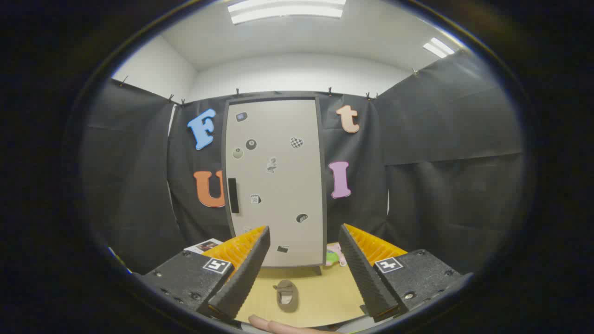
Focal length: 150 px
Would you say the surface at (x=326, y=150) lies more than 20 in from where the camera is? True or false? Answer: True
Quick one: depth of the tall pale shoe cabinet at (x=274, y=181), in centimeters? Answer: Approximately 53.6 cm
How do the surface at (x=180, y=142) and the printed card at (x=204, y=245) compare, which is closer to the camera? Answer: The printed card at (x=204, y=245)
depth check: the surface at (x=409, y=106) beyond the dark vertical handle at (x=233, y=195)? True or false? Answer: True
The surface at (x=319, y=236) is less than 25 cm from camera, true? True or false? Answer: False
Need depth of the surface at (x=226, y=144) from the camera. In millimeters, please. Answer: Approximately 522 mm
